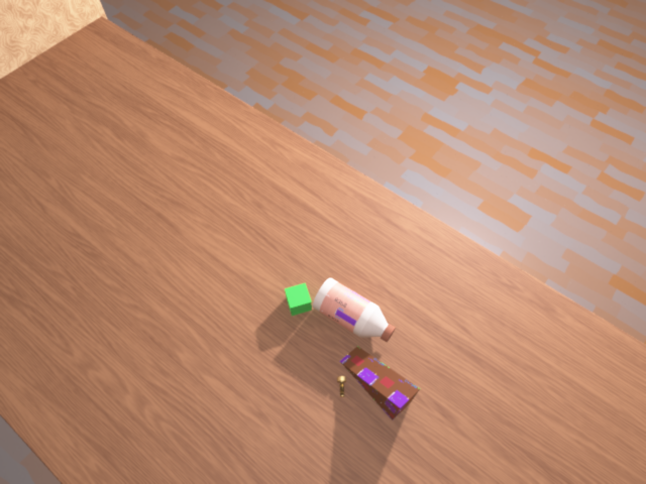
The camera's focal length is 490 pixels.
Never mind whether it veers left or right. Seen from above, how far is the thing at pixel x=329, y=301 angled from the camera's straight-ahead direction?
Approximately 56°
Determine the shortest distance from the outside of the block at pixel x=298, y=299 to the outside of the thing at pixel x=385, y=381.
Approximately 0.104 metres
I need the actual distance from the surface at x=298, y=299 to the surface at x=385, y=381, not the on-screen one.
Approximately 0.207 metres
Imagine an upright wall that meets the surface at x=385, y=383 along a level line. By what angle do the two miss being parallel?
Approximately 53°
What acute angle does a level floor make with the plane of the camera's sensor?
Approximately 30°
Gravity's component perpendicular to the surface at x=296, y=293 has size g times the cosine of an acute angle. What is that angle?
Approximately 0°
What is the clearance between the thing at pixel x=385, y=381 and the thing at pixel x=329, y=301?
Approximately 0.018 metres
